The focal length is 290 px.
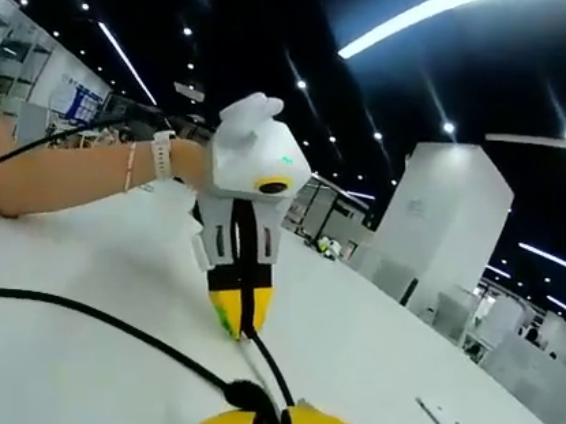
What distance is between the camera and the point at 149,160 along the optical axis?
10.92 inches

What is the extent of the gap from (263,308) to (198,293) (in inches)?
3.56

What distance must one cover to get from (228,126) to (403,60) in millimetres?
3100

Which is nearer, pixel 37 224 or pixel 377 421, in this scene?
pixel 377 421

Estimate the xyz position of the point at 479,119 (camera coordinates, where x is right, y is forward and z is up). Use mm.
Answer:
(2175, 2569, 1163)

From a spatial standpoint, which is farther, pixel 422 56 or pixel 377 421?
pixel 422 56

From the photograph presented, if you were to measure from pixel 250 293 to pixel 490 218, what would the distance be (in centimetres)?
351.8

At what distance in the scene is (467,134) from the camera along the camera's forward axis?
9.627 feet

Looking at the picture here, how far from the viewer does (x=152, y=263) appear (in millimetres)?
310

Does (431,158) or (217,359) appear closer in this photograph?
(217,359)

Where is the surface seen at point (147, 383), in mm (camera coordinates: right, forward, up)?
(-80, 132, -97)

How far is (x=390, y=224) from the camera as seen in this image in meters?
3.31

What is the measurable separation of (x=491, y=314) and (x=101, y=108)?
24.618 feet

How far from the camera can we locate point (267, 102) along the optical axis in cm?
19.9

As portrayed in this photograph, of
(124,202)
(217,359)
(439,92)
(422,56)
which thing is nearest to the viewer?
(217,359)

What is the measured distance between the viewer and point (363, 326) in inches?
19.47

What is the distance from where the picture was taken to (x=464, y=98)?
8.087 ft

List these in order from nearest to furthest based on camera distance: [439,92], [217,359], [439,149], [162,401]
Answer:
[162,401] < [217,359] < [439,92] < [439,149]

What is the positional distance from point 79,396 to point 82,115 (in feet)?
22.49

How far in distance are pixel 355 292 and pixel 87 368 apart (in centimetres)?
80.2

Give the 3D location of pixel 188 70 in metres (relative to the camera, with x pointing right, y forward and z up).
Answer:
(-1.602, 4.534, 2.629)

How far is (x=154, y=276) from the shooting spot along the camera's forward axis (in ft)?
0.92

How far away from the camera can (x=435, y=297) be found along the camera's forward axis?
2673mm
